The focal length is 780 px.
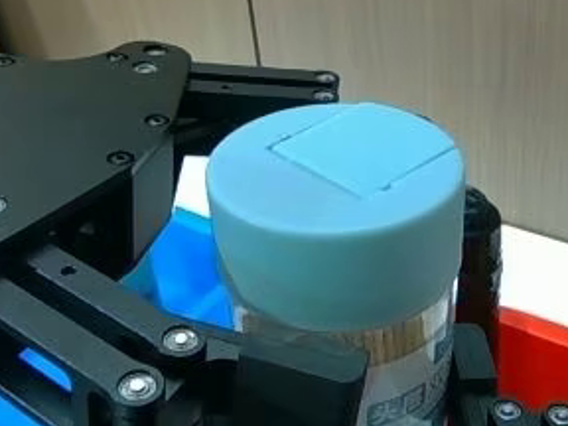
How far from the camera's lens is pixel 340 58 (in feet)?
2.111

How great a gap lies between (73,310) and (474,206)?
0.285 m

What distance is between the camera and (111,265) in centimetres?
15.3

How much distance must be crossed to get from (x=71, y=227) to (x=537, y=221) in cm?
52.5

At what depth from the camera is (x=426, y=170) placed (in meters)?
0.128

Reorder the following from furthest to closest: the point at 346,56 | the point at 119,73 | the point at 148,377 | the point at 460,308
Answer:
1. the point at 346,56
2. the point at 460,308
3. the point at 119,73
4. the point at 148,377

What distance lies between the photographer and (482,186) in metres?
0.624

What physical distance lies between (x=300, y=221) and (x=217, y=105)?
0.081m

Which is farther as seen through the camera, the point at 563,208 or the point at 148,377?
the point at 563,208

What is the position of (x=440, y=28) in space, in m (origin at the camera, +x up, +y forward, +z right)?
(0.138, 0.567, 0.118)

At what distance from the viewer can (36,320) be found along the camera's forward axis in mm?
119

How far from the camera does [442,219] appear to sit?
12.2 cm

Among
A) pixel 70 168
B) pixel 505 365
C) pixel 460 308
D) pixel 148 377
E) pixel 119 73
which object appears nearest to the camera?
pixel 148 377

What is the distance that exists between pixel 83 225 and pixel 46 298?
21 mm

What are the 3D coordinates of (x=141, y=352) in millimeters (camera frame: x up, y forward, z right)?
(-20, 119, -21)

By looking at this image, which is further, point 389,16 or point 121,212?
point 389,16

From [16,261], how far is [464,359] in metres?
0.083

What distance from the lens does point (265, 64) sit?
0.706 meters

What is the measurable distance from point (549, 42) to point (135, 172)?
44.2cm

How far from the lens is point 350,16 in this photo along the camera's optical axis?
61.4 centimetres

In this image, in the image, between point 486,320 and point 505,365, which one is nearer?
point 486,320

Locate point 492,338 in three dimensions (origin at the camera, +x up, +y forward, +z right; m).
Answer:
(-0.065, 0.416, 0.110)

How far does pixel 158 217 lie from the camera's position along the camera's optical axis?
16.3 centimetres
